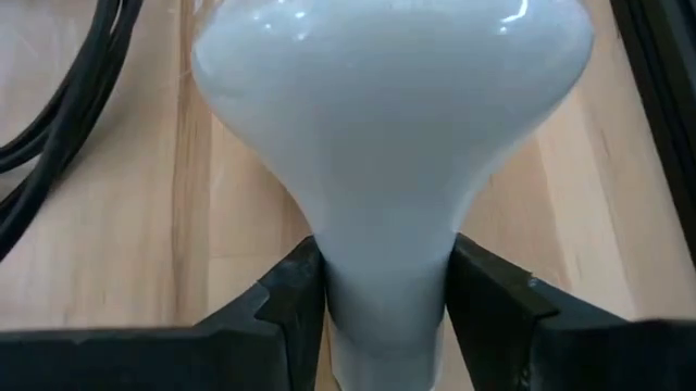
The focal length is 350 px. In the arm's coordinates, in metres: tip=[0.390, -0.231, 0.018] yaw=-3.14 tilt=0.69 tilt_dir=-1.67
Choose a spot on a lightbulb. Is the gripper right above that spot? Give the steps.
Lightbulb: pixel (383, 108)
Spot straight below the gripper: (381, 256)
Offset right in the image: about -0.010 m
Offset up in the image: about 0.016 m
Image right, in the arm's axes = (cos(yaw), sin(yaw)) = (cos(-3.14), sin(-3.14)) = (-1.000, -0.002)
Image up, in the arm's axes = (-sin(yaw), cos(yaw)) = (0.002, -1.000)
Move = offset right * image right + offset up * image up = -0.010 * (-1.000, -0.002) + 0.016 * (0.002, -1.000) = (0.010, -0.016) m
Target = tip + move = (0.390, -0.231) + (0.010, -0.016) = (0.400, -0.247) m
Distance to move = sqrt(0.010^2 + (-0.016)^2) = 0.019 m
Lined up (within 0.02 m)? 0.019 < 0.02, so yes
